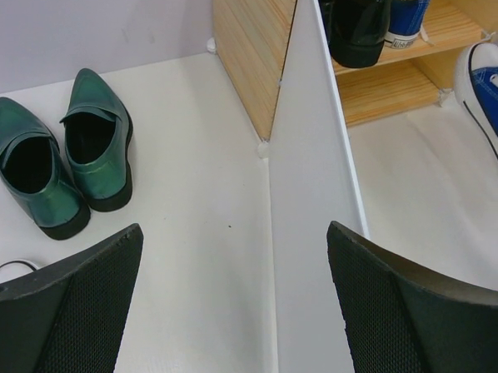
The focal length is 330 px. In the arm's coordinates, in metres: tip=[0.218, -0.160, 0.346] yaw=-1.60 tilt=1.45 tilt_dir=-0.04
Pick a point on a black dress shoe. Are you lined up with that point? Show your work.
Black dress shoe: pixel (361, 12)
Spot straight below the gripper: (223, 339)
Gap right in the picture ≈ 0.180 m
Gap up in the picture ≈ 0.374 m
Picture right, in the arm's axes = (cos(yaw), sin(yaw)) = (cos(-1.60), sin(-1.60)) = (-0.029, -1.000)
Picture up, in the arm's axes = (-sin(yaw), cos(yaw)) = (1.000, -0.029)
Move = gap right × picture right + gap up × picture up = 0.180 × (-0.029, -1.000) + 0.374 × (1.000, -0.029) = (0.369, -0.191) m
Goal = tip + move = (0.218, -0.160) + (0.369, -0.191) = (0.587, -0.351) m
Length of the move = √(0.369² + (-0.191)²) = 0.416 m
Lined up (within 0.02 m)? 0.416 ≥ 0.02, so no
